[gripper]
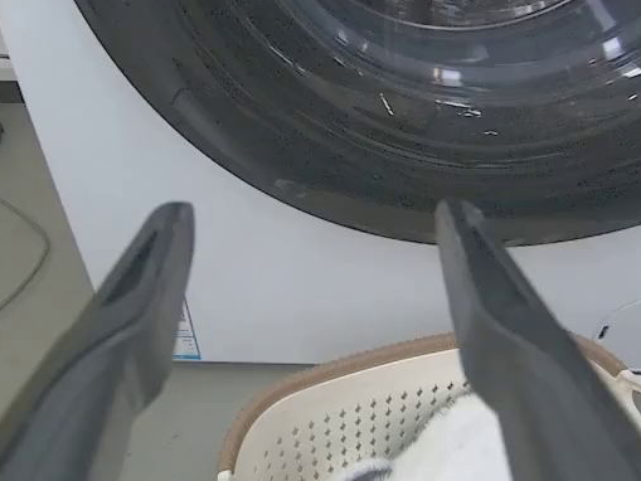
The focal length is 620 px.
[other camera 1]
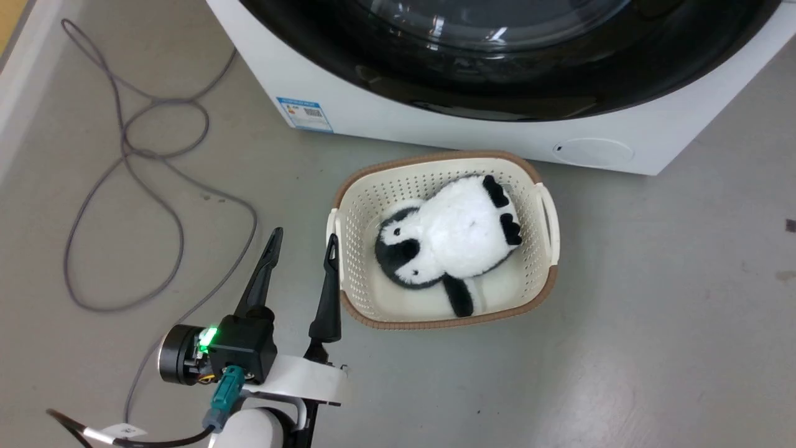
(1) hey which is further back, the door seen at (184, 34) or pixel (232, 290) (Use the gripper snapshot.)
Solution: Pixel (232, 290)
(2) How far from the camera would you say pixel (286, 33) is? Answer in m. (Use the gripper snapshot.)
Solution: Approximately 0.361 metres
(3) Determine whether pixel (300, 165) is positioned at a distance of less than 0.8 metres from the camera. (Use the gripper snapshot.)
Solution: Yes
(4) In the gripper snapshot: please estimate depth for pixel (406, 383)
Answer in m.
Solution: Approximately 0.483 metres
